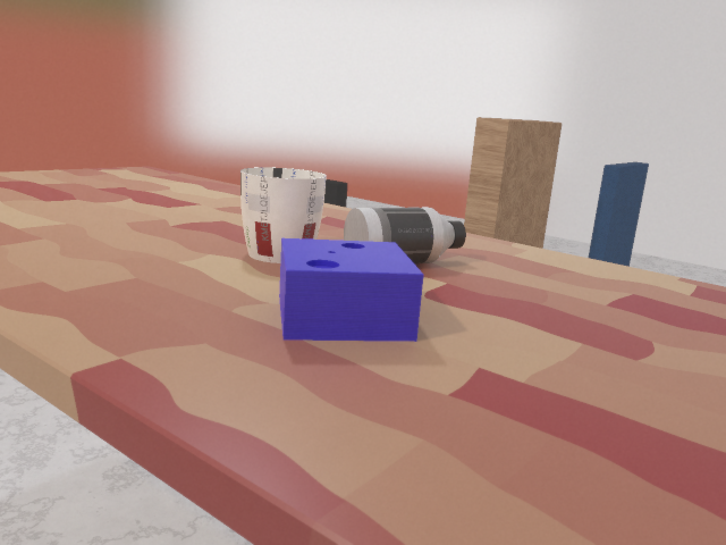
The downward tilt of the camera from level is 15°.
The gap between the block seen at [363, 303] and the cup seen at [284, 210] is 97 mm.
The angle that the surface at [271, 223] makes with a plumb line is 7°.
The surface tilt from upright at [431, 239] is 6°.
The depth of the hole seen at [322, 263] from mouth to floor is 4 mm.
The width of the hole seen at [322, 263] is 23 mm.
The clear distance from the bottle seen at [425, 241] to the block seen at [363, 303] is 77 mm.
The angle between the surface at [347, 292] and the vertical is 0°.
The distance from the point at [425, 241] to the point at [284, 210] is 144 mm.
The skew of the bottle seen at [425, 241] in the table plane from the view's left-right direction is 26°.
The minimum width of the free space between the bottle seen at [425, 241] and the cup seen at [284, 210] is 24 mm.
